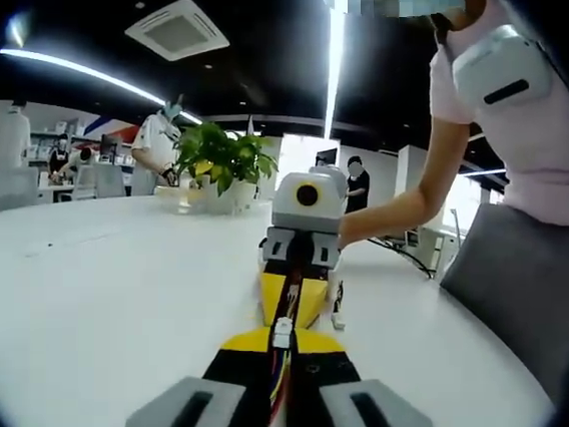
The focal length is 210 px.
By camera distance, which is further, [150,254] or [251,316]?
[150,254]

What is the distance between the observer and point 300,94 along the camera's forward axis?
3.51 m

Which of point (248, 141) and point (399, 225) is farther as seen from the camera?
point (248, 141)

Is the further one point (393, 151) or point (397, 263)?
point (393, 151)

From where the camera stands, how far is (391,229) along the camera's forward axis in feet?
1.06

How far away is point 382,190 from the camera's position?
5.13m

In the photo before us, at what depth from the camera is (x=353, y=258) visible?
1.258 ft

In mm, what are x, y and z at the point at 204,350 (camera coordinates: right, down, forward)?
(-51, 85, 105)

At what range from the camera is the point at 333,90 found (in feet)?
8.74

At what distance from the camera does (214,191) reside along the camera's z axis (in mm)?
660

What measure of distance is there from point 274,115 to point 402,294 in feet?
16.61

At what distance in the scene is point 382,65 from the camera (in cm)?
209.8

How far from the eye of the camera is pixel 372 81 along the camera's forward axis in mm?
2568

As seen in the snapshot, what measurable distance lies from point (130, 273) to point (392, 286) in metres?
0.33

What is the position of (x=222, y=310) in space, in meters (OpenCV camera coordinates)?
(-0.052, 0.080, 0.158)

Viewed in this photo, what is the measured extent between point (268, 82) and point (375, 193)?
3.73 meters

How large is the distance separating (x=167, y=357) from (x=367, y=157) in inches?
228.08

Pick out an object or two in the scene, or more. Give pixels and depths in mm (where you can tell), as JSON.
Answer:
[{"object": "large white round table", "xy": [95, 283]}, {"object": "potted plant", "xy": [220, 163], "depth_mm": 614}, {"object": "white JST connector", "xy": [282, 331], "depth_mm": 116}]
